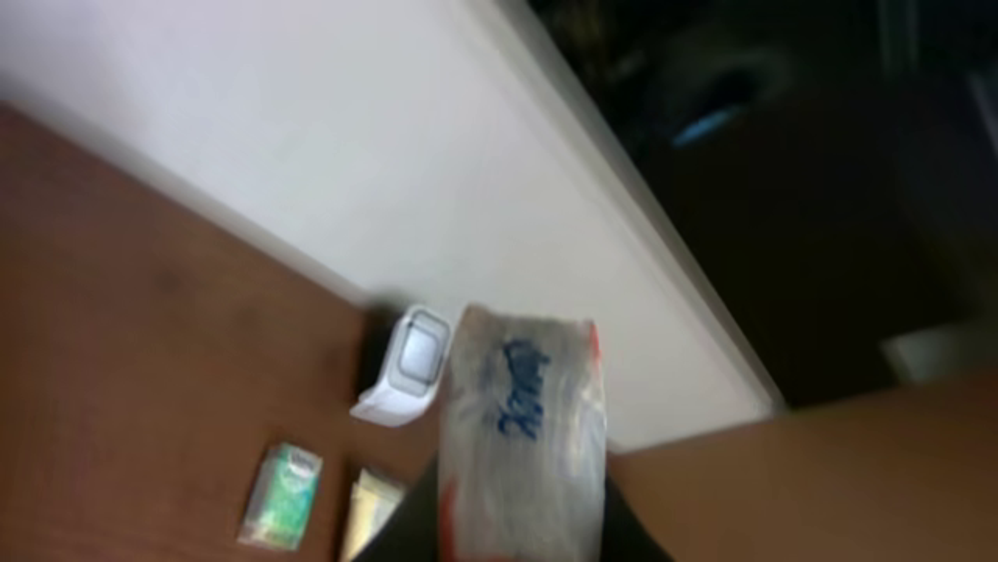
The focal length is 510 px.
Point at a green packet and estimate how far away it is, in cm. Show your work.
Location: (278, 508)
Endpoints: (254, 490), (309, 507)
Apparent size = √((309 − 254)² + (507 − 490)²) = 58 px
Actual size ≈ 5.4 cm
Distance = focal length × actual size / apparent size = 510 × 5.4 / 58 = 47.5 cm
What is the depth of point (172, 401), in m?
0.448
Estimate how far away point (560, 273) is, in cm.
65.2
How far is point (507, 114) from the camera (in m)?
0.454
